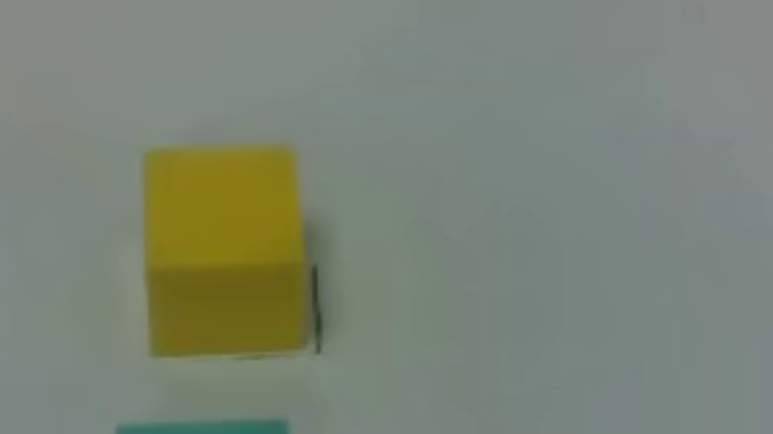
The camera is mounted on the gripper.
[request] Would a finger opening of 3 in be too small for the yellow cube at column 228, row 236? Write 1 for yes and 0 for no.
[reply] 0
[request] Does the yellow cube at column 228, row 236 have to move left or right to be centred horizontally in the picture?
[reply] Right.
